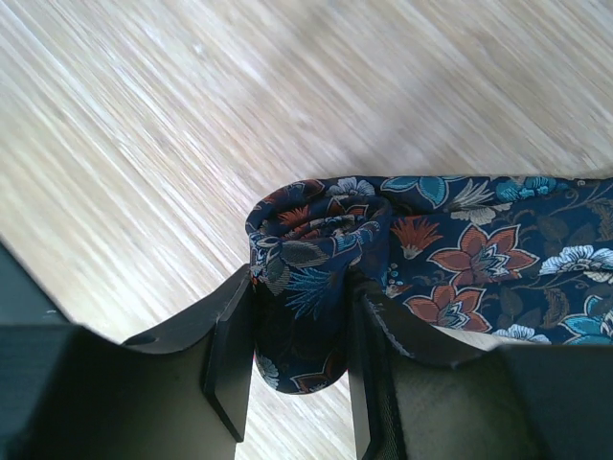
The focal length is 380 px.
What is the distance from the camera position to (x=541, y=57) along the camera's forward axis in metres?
0.141

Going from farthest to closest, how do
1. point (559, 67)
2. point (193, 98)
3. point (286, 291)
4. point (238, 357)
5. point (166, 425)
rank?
point (193, 98) > point (559, 67) > point (286, 291) > point (238, 357) > point (166, 425)

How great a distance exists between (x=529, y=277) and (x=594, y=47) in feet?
0.291

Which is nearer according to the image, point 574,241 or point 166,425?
point 166,425

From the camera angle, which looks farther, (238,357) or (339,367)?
(339,367)

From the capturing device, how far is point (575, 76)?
139mm

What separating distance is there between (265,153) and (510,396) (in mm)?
164

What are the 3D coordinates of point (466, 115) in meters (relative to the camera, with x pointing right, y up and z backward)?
(0.065, 0.047, -0.153)

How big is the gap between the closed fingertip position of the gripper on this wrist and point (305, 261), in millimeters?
37

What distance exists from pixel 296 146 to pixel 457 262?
3.54 inches

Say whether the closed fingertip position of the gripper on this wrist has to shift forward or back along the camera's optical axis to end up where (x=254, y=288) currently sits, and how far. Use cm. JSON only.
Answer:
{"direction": "back", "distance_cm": 2.9}

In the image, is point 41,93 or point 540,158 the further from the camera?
point 41,93

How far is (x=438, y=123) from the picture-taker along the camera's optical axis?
0.158 metres

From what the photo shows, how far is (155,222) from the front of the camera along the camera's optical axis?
21.8cm

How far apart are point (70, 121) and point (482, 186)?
23.2 centimetres

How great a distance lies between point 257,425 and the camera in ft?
0.737

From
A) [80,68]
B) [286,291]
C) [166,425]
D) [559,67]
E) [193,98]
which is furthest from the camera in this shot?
[80,68]

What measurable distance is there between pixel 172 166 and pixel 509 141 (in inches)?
6.51

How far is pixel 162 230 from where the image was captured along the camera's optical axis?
21.8cm

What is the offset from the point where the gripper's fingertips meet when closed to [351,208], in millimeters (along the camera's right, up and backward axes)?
(21, 27, -10)

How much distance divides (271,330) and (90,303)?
0.620ft

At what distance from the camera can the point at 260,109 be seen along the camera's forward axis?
0.183 metres

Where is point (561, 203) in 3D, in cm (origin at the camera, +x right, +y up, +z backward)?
(9.9, 1.0, -14.5)

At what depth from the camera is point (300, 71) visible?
17.2 cm

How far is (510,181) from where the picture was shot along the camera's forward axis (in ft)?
0.493

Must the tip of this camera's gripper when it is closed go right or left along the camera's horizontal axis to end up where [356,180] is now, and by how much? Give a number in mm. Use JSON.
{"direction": "right", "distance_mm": 24}

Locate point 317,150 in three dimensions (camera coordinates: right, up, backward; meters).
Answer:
(0.005, 0.037, -0.177)
